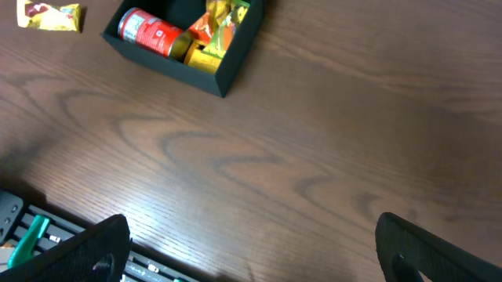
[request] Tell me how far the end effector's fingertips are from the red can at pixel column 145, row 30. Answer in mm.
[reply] 394
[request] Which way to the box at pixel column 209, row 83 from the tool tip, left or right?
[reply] left
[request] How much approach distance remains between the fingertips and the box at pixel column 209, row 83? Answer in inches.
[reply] 12.6
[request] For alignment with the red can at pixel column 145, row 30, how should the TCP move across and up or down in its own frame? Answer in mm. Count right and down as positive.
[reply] (-162, -62)
